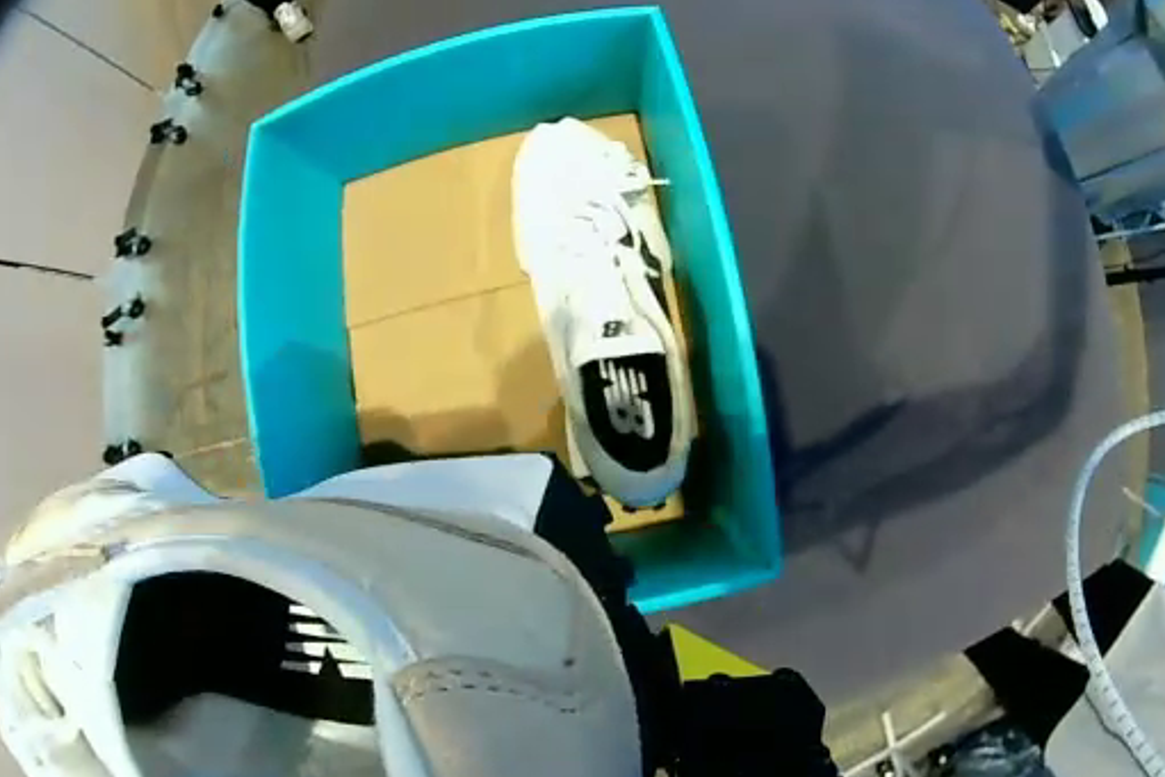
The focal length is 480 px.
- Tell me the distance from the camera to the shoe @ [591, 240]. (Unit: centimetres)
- Approximately 28.3 centimeters.
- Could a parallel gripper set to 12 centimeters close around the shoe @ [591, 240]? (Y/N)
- Y.
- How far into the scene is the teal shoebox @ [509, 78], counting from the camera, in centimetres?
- Approximately 27.1 centimeters.
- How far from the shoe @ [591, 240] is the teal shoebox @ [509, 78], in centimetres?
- Approximately 15.5 centimeters.
